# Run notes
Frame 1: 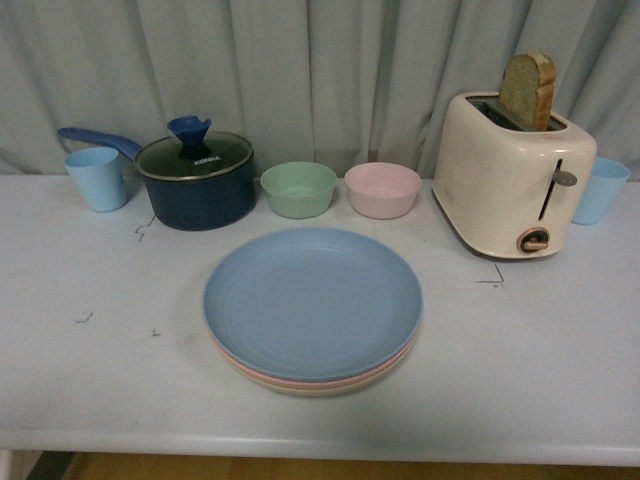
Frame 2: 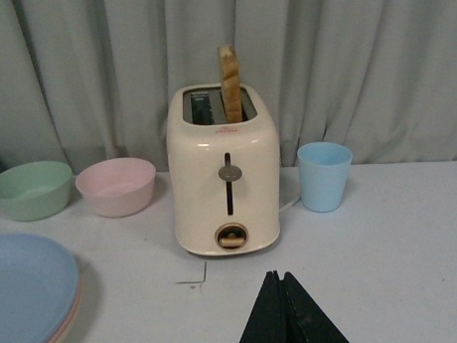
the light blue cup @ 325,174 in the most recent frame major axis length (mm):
104
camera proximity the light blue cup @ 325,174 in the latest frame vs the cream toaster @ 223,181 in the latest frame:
cream toaster
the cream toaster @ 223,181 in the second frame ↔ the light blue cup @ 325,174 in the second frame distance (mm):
176
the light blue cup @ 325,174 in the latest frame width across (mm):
67
